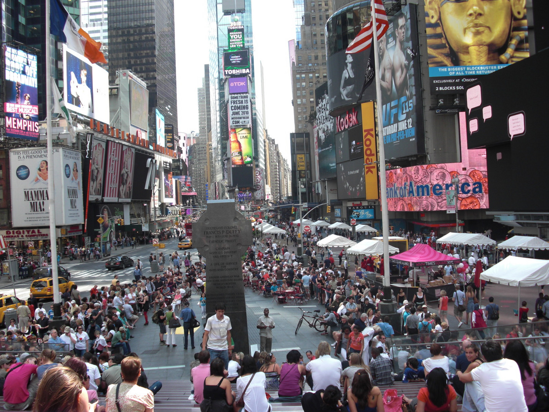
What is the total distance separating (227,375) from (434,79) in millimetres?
41119

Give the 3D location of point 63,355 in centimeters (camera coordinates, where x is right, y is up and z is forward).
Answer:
(-424, -301, 848)

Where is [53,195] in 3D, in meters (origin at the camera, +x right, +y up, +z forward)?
(-6.63, 0.30, 12.63)

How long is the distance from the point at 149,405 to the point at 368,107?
5798 centimetres

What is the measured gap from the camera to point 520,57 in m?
40.8

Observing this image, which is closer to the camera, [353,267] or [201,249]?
[201,249]

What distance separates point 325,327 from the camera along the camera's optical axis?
14180mm

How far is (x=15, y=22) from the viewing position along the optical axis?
62.6 metres

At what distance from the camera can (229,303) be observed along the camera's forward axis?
11820mm

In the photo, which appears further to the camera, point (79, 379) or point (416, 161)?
point (416, 161)

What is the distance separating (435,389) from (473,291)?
10275 millimetres

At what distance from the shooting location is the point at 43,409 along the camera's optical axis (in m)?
3.01

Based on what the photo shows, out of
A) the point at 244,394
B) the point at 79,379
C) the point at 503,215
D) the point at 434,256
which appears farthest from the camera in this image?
the point at 503,215

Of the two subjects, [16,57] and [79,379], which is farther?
[16,57]

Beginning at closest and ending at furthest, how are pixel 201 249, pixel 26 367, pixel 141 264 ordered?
1. pixel 26 367
2. pixel 201 249
3. pixel 141 264

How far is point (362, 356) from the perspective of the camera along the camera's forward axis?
973cm

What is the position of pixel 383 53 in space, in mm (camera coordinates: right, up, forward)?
(13171, 18430, 51062)

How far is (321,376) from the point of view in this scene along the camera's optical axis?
6.26 meters

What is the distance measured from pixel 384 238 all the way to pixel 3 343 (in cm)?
984

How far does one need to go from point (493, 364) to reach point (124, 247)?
60573 millimetres

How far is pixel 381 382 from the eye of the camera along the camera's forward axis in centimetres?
750

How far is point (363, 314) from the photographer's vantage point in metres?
11.7

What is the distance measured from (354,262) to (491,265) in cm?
1095
